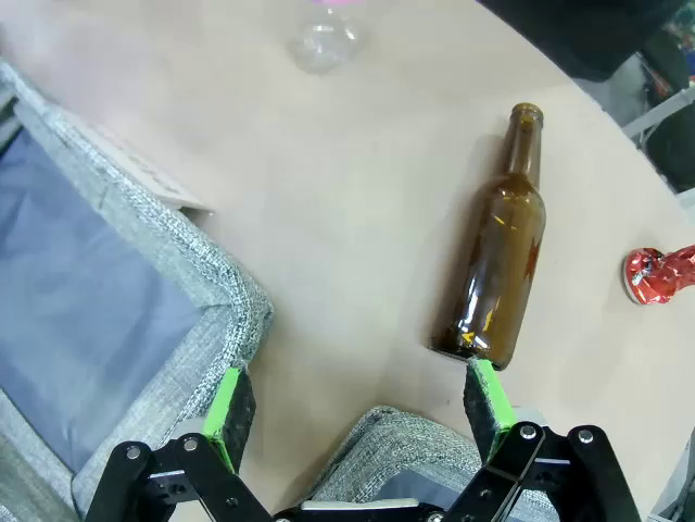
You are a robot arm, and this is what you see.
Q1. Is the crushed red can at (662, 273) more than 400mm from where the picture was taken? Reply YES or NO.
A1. NO

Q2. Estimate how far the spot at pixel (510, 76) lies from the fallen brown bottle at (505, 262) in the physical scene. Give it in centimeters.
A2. roughly 19.3cm

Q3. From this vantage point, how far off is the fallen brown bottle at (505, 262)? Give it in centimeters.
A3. Looks like 22.6cm.

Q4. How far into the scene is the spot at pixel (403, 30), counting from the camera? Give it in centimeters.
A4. Maybe 29.4cm.

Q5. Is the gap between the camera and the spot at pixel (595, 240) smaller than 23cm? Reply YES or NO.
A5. NO

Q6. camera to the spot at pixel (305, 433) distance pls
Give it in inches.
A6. Estimated at 9.6in.

